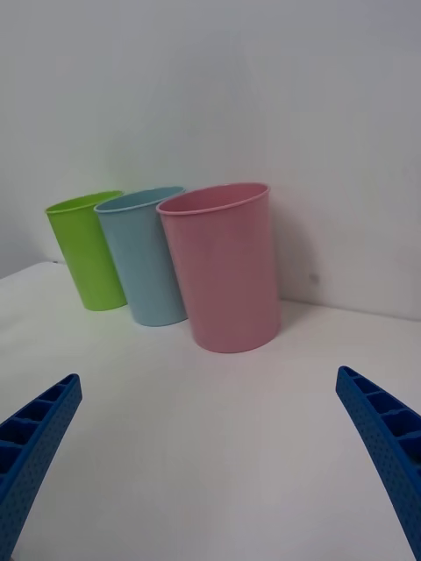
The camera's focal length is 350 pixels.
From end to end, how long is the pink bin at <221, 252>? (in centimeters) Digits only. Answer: 26
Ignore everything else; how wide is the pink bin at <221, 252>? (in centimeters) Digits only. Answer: 14
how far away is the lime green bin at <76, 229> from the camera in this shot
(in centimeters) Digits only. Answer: 65
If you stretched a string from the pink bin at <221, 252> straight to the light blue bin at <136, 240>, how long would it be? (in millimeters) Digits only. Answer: 174
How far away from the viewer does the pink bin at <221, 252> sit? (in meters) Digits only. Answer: 0.45
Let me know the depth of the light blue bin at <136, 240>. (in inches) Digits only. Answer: 22
